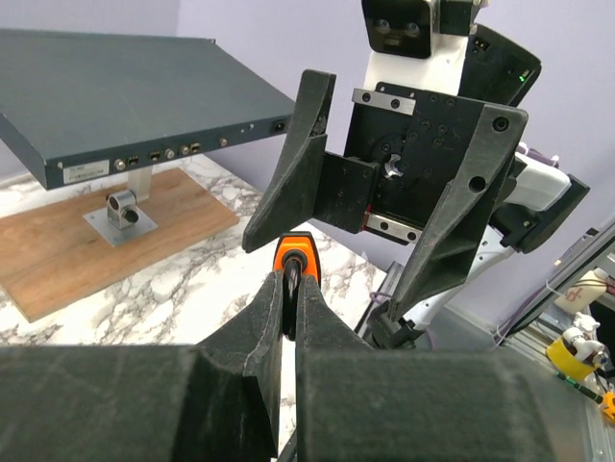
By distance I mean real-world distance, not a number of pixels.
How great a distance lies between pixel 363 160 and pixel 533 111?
0.581m

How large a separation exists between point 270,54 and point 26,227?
23.85 inches

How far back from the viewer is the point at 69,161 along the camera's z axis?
0.393m

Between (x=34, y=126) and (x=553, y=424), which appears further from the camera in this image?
(x=553, y=424)

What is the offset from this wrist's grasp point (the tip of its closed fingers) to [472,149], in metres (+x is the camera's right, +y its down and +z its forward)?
(0.091, -0.063, 0.046)

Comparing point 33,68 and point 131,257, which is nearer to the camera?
point 33,68

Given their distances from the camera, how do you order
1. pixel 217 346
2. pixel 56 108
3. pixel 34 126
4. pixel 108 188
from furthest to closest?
pixel 108 188 → pixel 56 108 → pixel 34 126 → pixel 217 346

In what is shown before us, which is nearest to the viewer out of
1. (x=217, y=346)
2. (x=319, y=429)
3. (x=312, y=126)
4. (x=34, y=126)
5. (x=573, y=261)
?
(x=319, y=429)

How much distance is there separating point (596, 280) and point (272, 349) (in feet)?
3.897

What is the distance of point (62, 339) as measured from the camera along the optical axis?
0.552 metres

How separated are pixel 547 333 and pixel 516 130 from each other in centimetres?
97.4

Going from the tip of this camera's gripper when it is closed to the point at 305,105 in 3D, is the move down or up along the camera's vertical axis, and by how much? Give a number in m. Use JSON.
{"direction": "up", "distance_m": 0.100}

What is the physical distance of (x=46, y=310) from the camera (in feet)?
1.860

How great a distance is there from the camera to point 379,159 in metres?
0.255

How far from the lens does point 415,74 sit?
232mm

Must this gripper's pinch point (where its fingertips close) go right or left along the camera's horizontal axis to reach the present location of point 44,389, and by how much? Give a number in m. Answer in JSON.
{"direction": "left", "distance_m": 0.016}

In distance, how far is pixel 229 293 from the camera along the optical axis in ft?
2.360

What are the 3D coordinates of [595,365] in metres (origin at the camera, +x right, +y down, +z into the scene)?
(0.647, 0.293, 0.844)

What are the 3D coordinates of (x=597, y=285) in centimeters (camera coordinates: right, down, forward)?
(76.1, 13.1, 98.6)

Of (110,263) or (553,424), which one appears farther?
(553,424)

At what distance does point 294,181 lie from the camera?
231 millimetres

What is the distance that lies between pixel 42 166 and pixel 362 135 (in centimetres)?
33.2

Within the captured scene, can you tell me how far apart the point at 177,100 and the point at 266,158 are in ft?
1.473

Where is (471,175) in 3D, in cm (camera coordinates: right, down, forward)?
(8.3, -3.1, 19.3)

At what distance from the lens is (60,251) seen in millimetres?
644

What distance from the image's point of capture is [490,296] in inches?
34.19

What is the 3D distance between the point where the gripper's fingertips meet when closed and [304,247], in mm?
21
